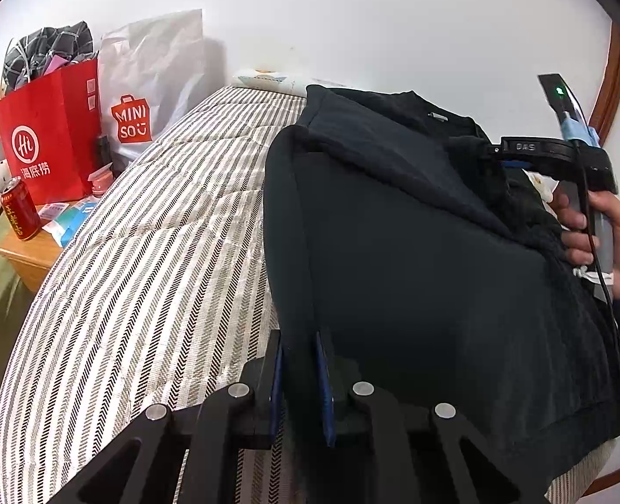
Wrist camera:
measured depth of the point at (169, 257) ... 14.5cm
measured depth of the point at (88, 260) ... 12.6cm
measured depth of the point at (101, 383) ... 8.4cm
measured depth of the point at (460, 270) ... 18.1cm
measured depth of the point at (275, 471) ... 8.4cm
